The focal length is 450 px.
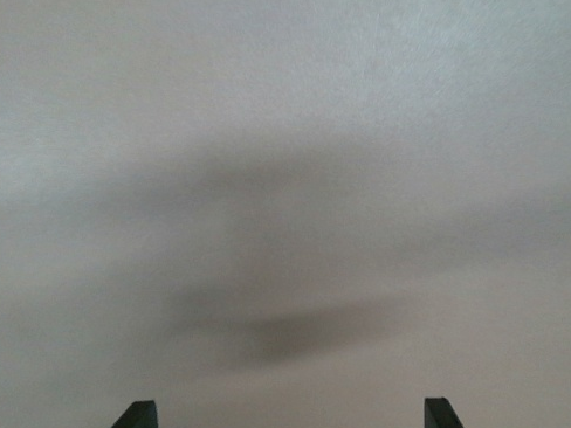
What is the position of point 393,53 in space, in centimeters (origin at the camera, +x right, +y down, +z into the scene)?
(5.2, -7.7, 21.8)

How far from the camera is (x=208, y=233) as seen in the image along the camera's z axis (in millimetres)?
249

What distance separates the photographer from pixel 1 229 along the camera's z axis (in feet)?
0.857

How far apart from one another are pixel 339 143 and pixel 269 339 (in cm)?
12.0

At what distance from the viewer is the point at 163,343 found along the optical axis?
26.9 cm

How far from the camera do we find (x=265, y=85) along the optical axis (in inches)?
8.96

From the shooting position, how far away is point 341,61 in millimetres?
222

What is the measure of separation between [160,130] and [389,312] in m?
0.157

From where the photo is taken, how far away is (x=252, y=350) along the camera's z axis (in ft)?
0.870

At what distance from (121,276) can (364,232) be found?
139 mm

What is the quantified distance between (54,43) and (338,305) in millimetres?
197

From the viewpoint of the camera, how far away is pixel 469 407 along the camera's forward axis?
0.260m

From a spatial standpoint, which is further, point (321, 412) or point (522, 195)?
point (321, 412)

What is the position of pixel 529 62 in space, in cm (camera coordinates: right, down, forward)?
(11.7, -7.3, 21.2)

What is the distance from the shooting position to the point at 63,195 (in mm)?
252

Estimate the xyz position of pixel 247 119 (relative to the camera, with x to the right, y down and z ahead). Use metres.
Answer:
(-0.019, -0.047, 0.232)

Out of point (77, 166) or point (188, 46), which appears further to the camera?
point (77, 166)

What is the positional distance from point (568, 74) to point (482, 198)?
0.233 feet

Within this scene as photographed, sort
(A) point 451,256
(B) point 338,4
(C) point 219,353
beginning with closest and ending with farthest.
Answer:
(B) point 338,4
(A) point 451,256
(C) point 219,353

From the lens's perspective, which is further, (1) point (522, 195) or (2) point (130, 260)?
(2) point (130, 260)

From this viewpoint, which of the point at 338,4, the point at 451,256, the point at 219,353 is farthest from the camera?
the point at 219,353

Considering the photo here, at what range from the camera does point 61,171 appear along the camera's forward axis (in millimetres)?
249

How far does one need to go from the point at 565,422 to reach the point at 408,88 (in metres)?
0.223
